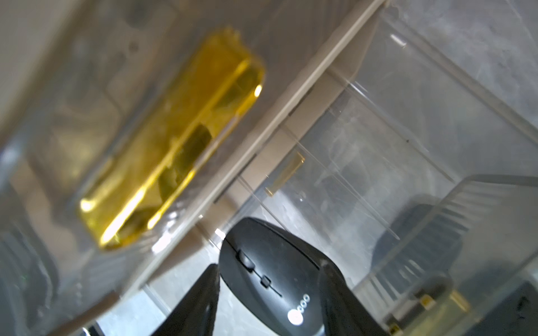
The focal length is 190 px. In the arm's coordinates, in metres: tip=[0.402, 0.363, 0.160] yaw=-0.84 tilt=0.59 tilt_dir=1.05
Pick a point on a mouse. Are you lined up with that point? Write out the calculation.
Mouse: pixel (269, 264)
Going straight down, the gripper lands at: (279, 251)
Offset right in the picture ≈ -0.006 m
Offset up in the picture ≈ -0.008 m
Picture right, in the arm's axes = (cos(yaw), sin(yaw)) = (cos(-0.84), sin(-0.84)) = (0.667, -0.745)
Picture up, in the arm's axes = (-sin(yaw), cos(yaw)) = (0.745, 0.667)
Move = offset right * picture right + offset up * picture up = -0.006 * (0.667, -0.745) + (-0.008) * (0.745, 0.667) = (-0.010, -0.001) m
Goal = tip + move = (0.402, 0.363) + (-0.010, -0.001) = (0.392, 0.362) m
Distance to move = sqrt((-0.010)^2 + (-0.001)^2) = 0.010 m
Lined up (within 0.02 m)? 0.010 < 0.02, so yes
